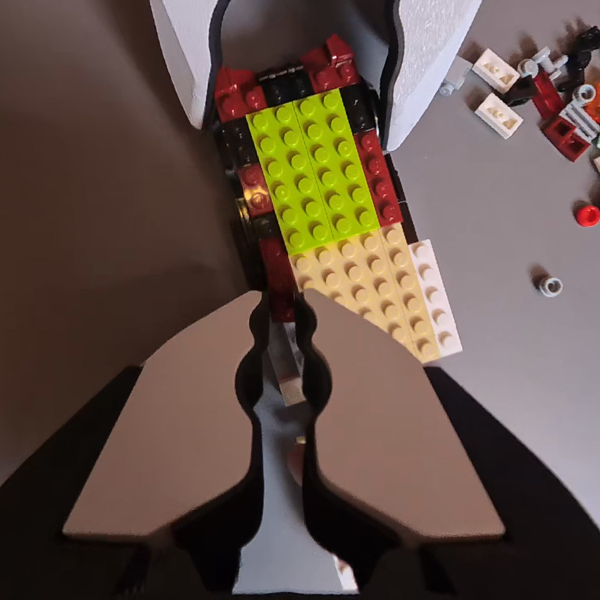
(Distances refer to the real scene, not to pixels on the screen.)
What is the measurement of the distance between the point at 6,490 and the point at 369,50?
0.594ft

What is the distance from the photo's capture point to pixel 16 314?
0.16 metres

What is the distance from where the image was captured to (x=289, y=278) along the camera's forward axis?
149 mm

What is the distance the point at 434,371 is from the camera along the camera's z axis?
0.311ft

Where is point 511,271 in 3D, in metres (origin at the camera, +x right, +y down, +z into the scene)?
(0.082, -0.010, 0.176)

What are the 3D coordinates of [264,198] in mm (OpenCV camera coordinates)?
(-12, -33, 147)

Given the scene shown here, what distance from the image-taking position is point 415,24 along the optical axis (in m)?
0.13

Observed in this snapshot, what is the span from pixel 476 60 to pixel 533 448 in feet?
0.50

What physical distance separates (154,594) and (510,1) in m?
0.22

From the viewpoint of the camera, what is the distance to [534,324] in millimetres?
175

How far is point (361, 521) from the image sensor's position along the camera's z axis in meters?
0.07

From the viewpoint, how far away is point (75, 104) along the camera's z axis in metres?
0.17

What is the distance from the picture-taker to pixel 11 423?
0.519ft

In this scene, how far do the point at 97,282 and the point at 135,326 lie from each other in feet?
0.07

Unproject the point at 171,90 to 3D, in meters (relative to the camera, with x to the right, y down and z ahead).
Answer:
(-0.049, -0.078, 0.169)

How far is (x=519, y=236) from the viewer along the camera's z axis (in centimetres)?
17.6
